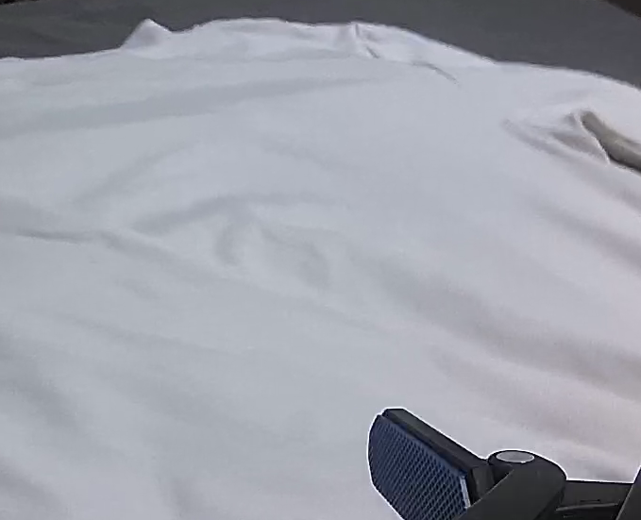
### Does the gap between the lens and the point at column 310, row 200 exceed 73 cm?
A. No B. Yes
A

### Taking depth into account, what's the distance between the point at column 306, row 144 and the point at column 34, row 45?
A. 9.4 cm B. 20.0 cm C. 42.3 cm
B

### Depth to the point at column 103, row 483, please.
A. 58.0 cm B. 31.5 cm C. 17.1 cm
C

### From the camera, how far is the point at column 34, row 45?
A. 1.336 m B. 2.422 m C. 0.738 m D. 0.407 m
D

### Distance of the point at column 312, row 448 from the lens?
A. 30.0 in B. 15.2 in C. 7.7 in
C

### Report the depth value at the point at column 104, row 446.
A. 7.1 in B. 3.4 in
A

